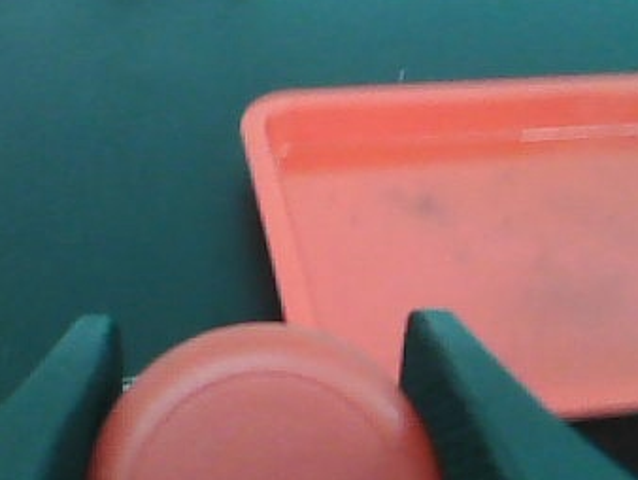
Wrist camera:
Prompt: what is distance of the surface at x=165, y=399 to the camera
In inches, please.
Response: 4in

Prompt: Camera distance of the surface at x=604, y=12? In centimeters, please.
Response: 80cm

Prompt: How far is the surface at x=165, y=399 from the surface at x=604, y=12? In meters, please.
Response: 0.78m

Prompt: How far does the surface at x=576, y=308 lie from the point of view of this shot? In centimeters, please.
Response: 53cm

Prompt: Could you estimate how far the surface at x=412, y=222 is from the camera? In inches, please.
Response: 22in

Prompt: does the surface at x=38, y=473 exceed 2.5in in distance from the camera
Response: yes

